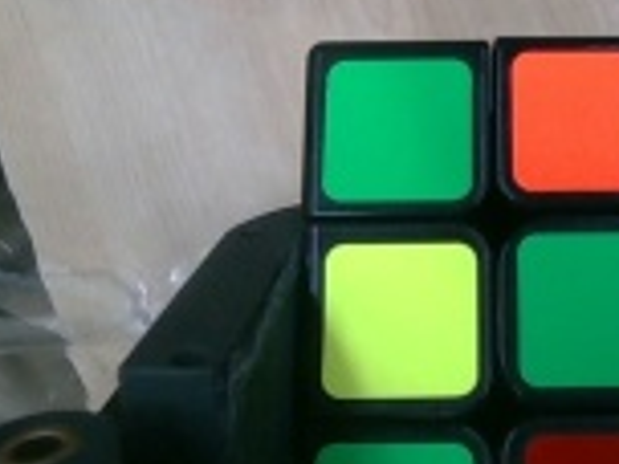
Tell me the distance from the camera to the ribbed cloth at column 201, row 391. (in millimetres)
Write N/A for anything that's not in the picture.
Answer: N/A
Where in the image can you see a cube? Write N/A for anything that's not in the picture.
Answer: column 596, row 323
